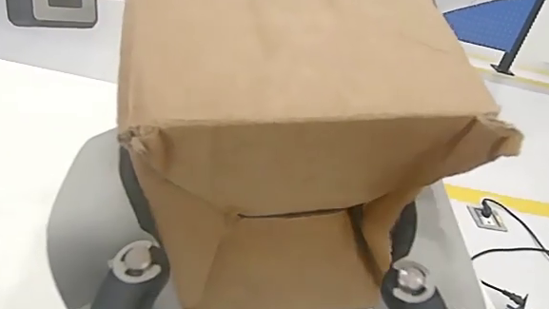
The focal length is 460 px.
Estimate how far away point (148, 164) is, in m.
0.097
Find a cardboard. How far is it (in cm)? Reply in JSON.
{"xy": [290, 108], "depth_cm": 9.1}
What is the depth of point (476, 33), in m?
3.138
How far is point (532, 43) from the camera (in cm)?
320.8
